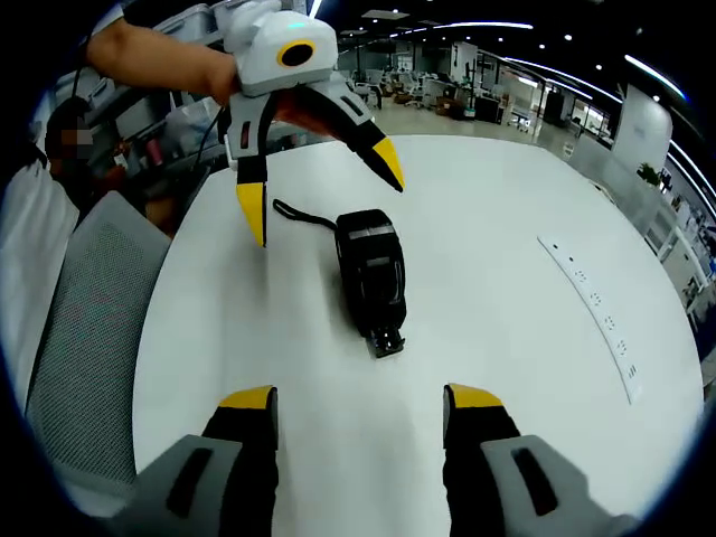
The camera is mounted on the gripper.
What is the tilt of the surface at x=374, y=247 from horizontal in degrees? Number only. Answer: 27
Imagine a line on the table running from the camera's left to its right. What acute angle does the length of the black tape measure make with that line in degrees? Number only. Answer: 58
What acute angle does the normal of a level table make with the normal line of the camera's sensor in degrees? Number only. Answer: 41
